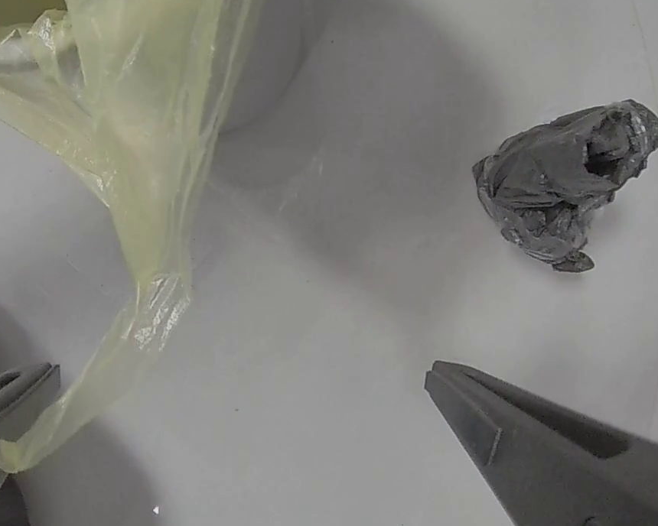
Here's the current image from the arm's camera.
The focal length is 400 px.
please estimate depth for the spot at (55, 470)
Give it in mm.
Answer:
It's 366 millimeters away.
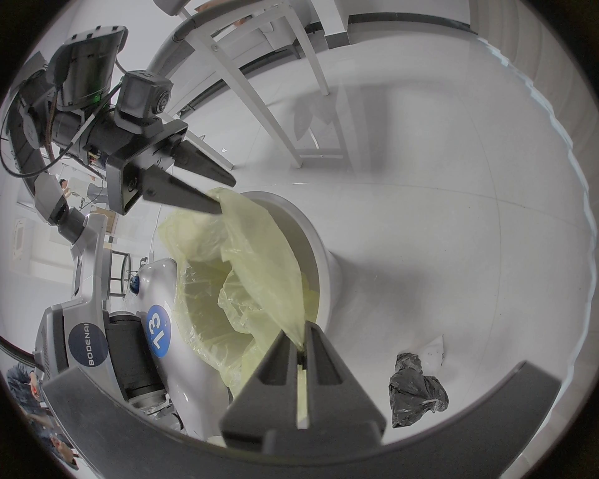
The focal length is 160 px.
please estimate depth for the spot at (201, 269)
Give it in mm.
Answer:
It's 227 millimeters away.
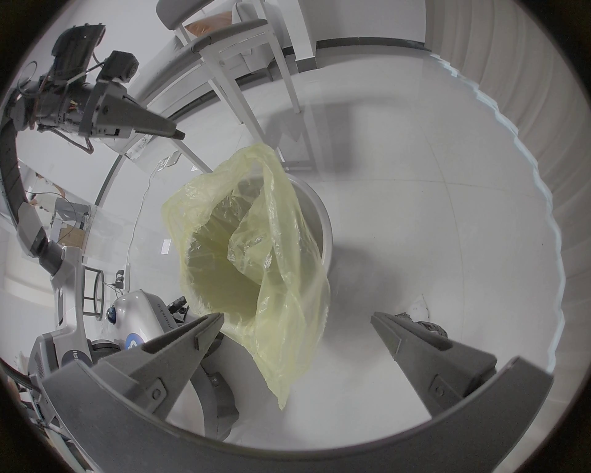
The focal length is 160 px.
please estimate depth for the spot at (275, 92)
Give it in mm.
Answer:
It's 783 millimeters away.
